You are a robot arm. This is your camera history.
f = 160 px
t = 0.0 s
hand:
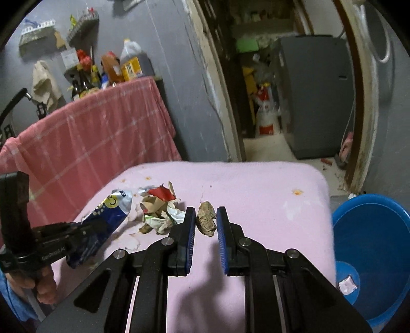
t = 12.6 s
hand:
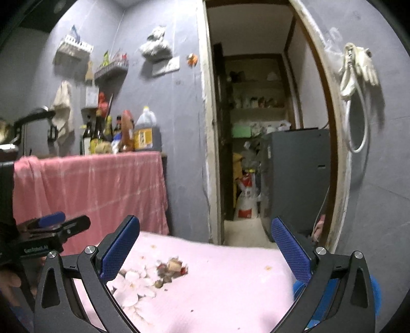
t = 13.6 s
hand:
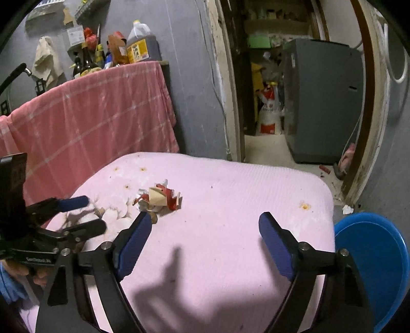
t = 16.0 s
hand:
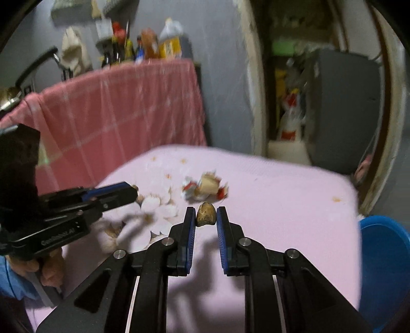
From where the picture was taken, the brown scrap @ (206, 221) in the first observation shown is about 5.0in away.
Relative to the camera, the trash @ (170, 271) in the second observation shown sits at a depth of 10.0in.
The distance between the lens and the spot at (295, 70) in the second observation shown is 52.0in.
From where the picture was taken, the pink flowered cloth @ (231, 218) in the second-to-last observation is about 6.8in away.
